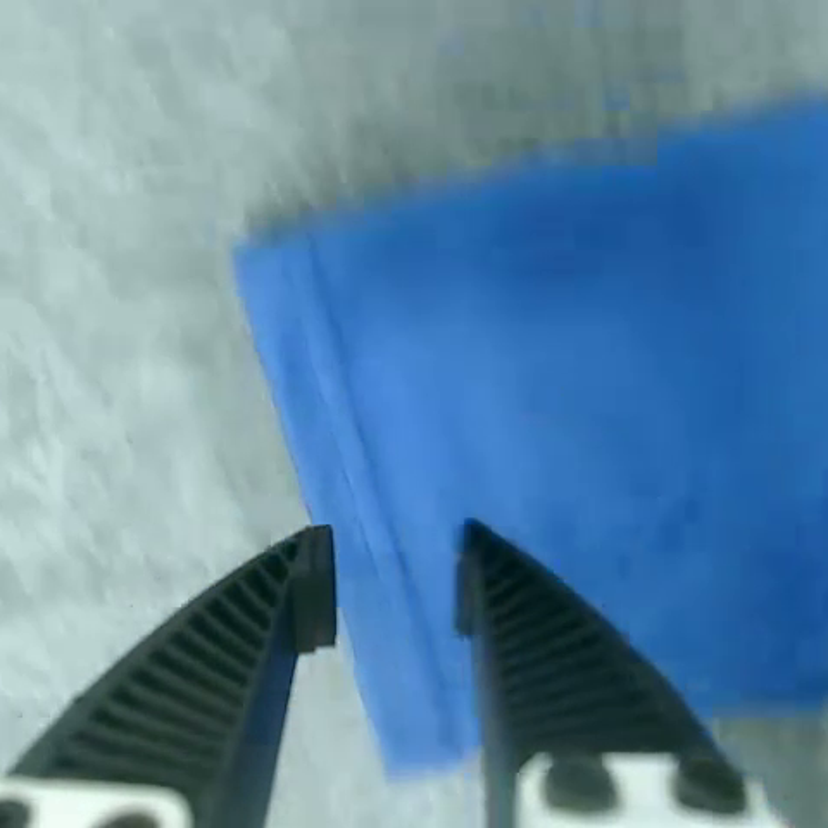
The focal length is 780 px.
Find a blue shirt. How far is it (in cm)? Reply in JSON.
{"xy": [606, 432], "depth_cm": 18.7}
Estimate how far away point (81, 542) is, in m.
0.200
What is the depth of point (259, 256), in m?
0.182
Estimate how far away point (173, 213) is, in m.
0.181
